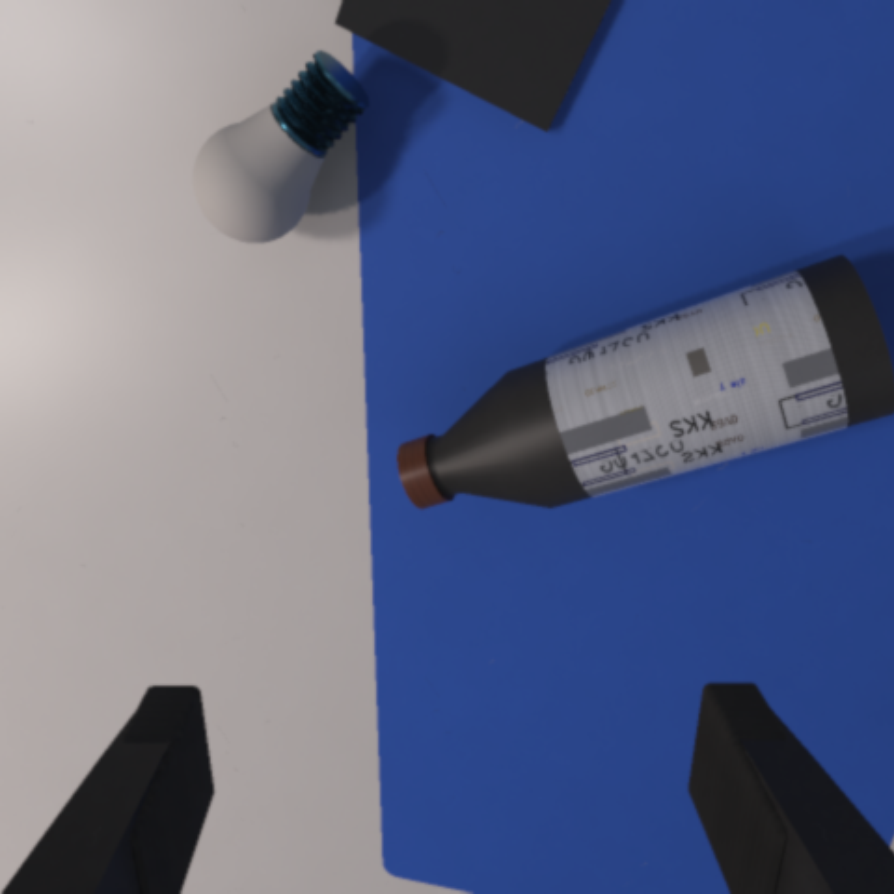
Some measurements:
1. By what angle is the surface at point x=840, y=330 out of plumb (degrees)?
61
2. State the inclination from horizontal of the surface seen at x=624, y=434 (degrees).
5
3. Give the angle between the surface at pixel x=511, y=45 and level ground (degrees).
0
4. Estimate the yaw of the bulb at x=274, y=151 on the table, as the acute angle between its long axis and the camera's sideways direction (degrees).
43
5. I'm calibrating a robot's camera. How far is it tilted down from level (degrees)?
62
